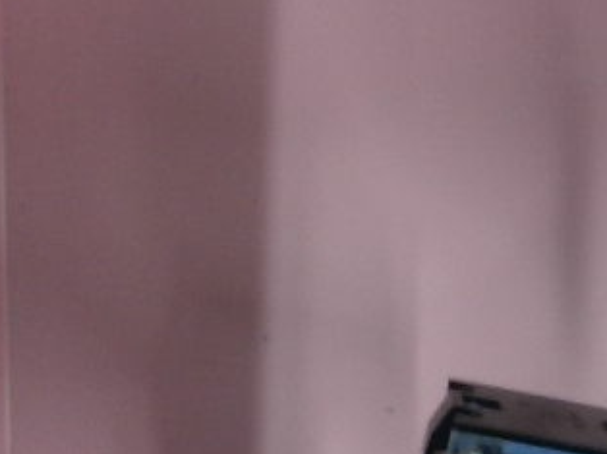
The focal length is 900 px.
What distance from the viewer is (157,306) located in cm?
20.3

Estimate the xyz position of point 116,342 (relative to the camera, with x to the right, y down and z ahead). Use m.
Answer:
(-0.041, 0.026, 0.205)

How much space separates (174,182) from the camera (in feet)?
0.655

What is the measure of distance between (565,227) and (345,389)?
61mm

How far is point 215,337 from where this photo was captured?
0.201 metres

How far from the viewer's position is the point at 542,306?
0.193 m

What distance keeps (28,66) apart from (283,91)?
0.054 meters

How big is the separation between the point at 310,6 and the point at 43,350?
0.313ft

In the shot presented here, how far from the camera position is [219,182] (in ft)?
0.651

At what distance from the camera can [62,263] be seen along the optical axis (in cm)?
20.4

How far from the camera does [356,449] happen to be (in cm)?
20.0

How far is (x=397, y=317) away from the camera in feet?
0.645

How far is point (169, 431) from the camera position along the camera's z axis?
205 millimetres

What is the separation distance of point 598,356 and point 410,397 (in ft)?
0.140

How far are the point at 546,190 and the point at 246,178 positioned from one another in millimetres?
65

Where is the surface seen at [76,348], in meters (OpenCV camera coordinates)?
(-0.050, 0.027, 0.206)

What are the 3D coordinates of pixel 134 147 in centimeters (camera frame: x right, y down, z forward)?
(-3.6, -1.7, 20.0)

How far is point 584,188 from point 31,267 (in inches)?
4.80
